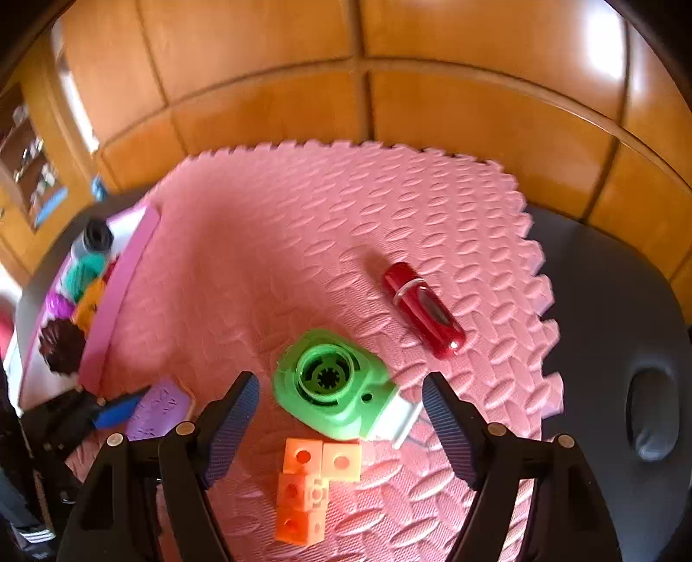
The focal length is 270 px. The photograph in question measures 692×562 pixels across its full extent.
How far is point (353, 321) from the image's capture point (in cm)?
18.3

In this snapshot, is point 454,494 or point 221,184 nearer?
point 454,494

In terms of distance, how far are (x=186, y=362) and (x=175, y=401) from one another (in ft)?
0.161

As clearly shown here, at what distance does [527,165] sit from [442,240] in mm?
239

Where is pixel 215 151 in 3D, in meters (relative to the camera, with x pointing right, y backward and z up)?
(-0.241, -0.413, 0.290)

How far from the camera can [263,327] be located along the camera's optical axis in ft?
0.615

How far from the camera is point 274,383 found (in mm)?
126

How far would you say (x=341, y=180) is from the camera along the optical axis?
0.284 metres

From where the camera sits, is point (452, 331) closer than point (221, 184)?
Yes

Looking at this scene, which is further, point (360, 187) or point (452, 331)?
point (360, 187)

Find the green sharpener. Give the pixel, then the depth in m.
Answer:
(333, 385), 0.121 m

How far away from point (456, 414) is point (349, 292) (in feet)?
0.424

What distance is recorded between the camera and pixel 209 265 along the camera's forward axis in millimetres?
229

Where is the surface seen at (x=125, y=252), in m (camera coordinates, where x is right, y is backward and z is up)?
(-0.239, -0.220, 0.054)

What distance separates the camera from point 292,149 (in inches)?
13.90

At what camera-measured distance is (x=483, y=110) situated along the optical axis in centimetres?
24.4

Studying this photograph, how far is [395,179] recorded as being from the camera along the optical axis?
27.8 centimetres

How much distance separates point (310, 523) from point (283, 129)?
471 millimetres

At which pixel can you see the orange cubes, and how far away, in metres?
(312, 484), 0.107 metres
